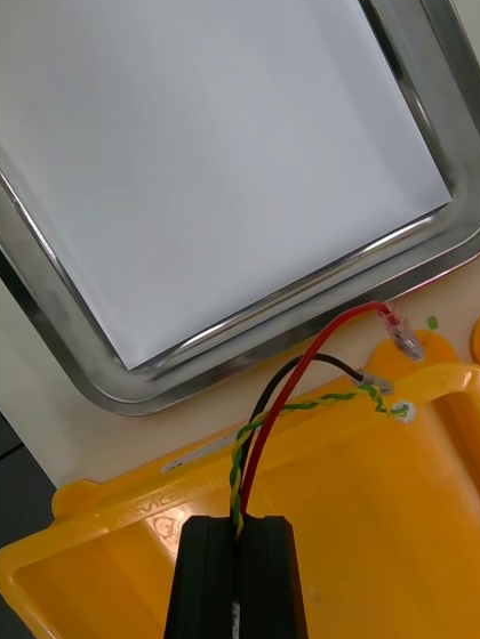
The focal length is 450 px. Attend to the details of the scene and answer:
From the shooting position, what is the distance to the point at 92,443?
314 millimetres

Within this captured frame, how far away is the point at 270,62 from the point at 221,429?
21.8 cm

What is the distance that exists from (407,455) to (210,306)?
6.16 inches

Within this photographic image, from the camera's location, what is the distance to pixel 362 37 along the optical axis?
0.719 feet

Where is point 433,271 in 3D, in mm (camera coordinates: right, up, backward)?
(95, 24, -220)

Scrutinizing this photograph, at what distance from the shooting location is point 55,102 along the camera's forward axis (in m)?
0.243

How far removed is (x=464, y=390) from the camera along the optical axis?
200mm

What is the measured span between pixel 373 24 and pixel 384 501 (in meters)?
0.279

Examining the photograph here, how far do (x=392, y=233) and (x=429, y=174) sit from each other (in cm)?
3.5

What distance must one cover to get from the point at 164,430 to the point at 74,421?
6.3 centimetres

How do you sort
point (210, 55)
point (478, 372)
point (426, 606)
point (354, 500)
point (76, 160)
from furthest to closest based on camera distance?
point (426, 606), point (354, 500), point (76, 160), point (210, 55), point (478, 372)

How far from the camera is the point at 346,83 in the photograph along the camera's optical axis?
0.226 meters

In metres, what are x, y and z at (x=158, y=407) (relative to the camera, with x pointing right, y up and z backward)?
(-0.047, -0.051, -0.263)

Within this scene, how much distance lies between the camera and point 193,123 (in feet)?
0.785

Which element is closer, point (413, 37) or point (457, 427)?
point (413, 37)

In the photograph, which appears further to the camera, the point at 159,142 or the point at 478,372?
the point at 159,142

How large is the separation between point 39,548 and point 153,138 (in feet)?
0.788

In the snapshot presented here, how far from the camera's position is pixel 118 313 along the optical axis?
0.905 feet

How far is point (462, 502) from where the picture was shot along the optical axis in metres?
0.293

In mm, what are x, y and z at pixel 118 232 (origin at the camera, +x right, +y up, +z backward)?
(-71, 51, -261)

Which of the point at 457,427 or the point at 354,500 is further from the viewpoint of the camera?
the point at 354,500

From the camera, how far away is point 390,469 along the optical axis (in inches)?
11.45

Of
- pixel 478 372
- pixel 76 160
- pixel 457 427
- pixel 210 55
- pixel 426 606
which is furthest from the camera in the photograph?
pixel 426 606
